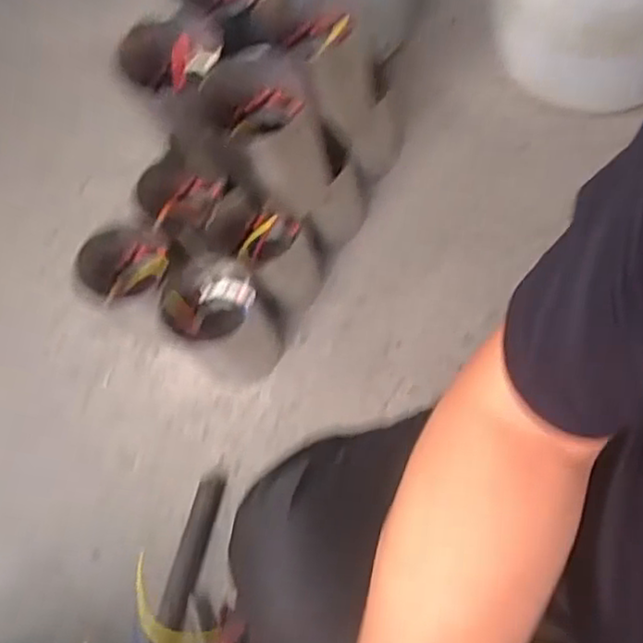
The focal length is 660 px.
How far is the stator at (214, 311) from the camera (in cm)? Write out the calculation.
Edges: (183, 264), (266, 377)
Physical size ~ 19.1 cm
Apparent size = sqrt((266 - 183)**2 + (377 - 264)**2) = 140 px
Depth = focal length * physical size / apparent size = 660 * 19.1 / 140 = 90.0 cm
